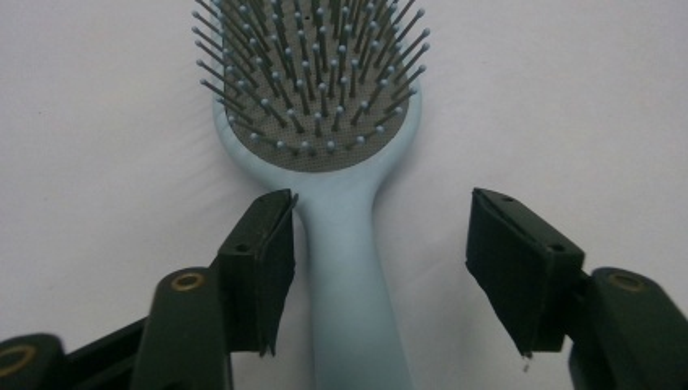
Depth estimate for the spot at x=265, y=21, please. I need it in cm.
10 centimeters

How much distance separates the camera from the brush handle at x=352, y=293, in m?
0.09 meters

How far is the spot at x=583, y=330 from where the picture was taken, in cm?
6 centimeters

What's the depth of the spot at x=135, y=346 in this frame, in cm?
6 centimeters

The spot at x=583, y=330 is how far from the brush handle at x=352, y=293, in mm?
47 millimeters

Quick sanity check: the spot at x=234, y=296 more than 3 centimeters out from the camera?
yep

